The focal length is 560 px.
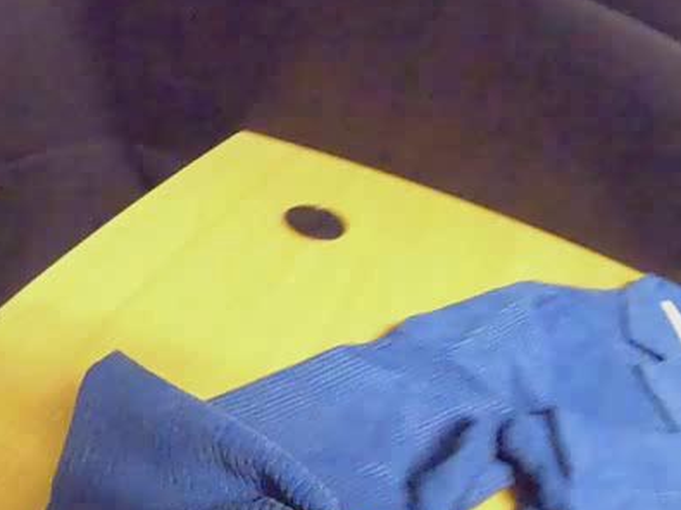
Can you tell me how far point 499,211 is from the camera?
1.590ft

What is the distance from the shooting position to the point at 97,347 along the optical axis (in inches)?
12.27

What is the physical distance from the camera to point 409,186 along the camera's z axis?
494mm

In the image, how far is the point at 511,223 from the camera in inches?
18.97

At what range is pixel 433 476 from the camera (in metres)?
0.247

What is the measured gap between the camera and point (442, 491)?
23.9 centimetres
